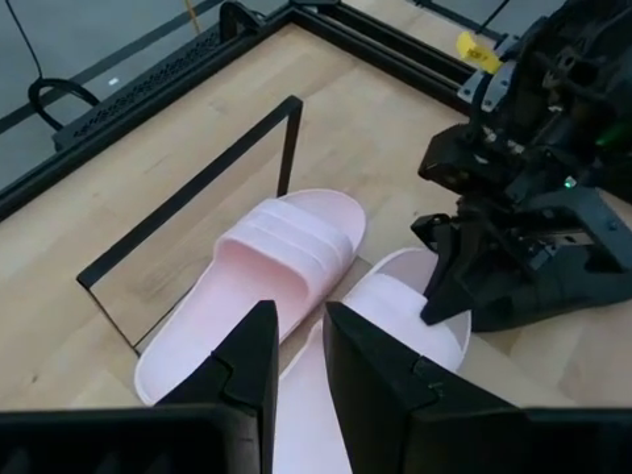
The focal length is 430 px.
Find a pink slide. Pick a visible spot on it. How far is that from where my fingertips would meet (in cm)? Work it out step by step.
Where the fingertips would meet: pixel (301, 316), depth ≈ 11.0 cm
Pink slide: pixel (282, 258), depth ≈ 32.7 cm
Ahead = object depth − fingertip depth = 32.7 − 11.0 = 21.7 cm
Right of the fingertips ≈ 0.6 cm
Down from the fingertips ≈ -0.6 cm
Total distance = √(ahead² + right² + down²) = √(21.7² + 0.6² + (-0.6)²) = 21.7 cm
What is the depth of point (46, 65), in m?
1.87
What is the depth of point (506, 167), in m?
0.29
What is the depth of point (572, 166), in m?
0.28
